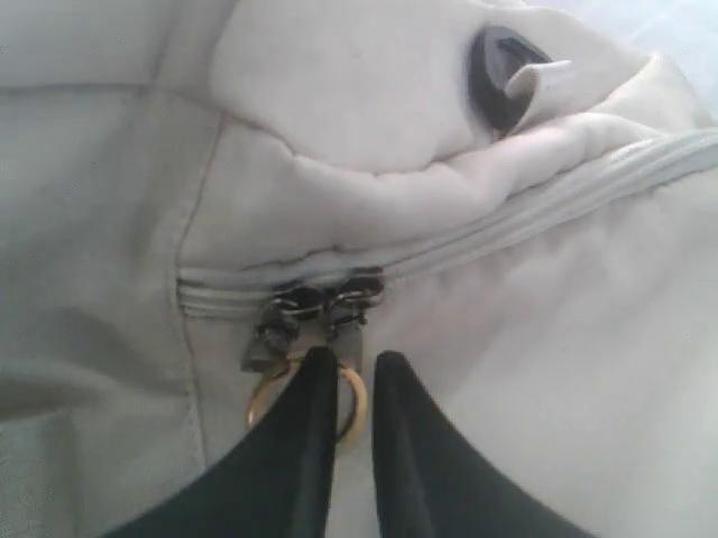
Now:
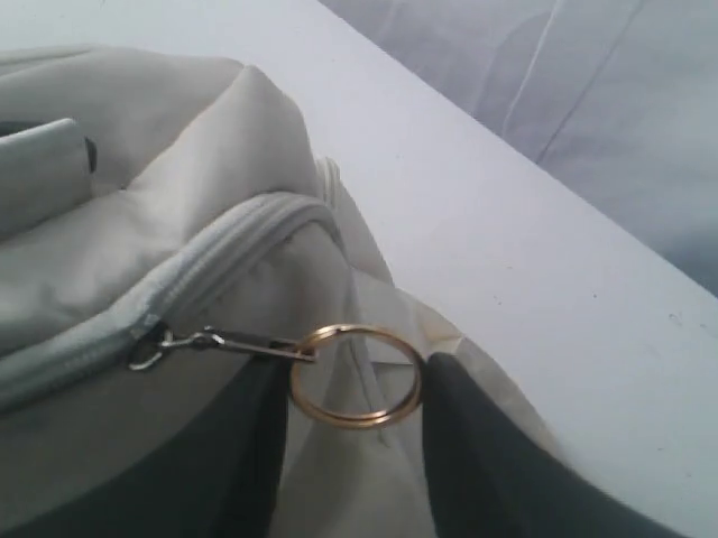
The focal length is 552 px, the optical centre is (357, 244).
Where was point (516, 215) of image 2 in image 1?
out of view
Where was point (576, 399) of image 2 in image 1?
out of view
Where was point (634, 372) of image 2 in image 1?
out of view
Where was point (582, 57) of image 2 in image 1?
out of view
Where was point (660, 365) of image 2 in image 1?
out of view
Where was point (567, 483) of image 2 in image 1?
on the gripper
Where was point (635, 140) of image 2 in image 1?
out of view
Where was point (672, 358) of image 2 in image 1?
out of view
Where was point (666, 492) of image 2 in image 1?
out of view
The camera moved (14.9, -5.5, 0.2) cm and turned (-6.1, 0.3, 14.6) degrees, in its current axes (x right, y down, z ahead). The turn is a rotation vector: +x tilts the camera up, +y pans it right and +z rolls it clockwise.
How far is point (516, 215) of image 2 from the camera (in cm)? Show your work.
In image 1: out of view, so can't triangulate
Depth ≈ 39.7 cm
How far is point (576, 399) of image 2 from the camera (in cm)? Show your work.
In image 1: out of view, so can't triangulate
Depth ≈ 32.4 cm
